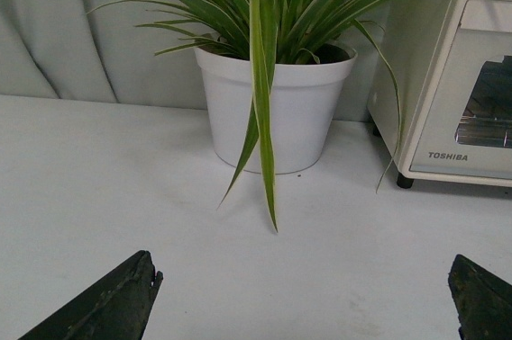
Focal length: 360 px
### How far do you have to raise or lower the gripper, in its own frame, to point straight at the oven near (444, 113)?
3.3 cm down

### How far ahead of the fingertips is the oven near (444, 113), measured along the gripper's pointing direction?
25.6 cm

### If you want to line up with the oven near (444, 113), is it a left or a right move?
right

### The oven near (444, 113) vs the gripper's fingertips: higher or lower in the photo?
higher

